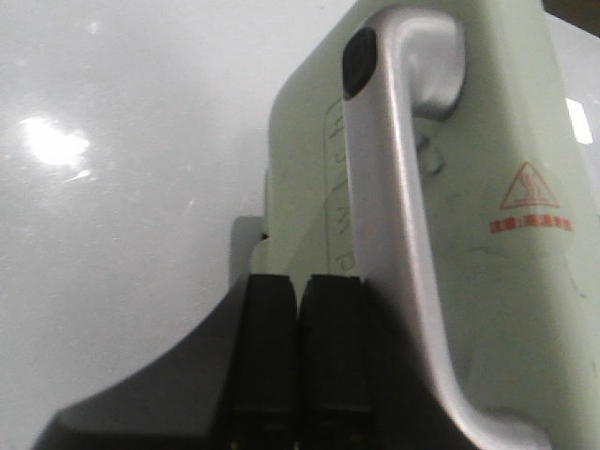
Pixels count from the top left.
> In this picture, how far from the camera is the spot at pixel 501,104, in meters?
Roughly 0.14m
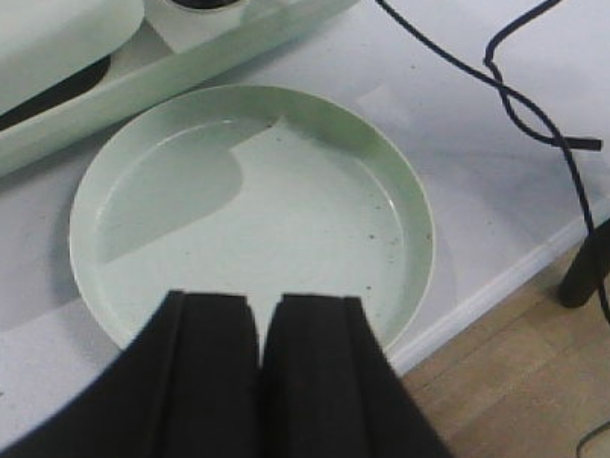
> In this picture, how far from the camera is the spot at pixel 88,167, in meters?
Roughly 0.38m
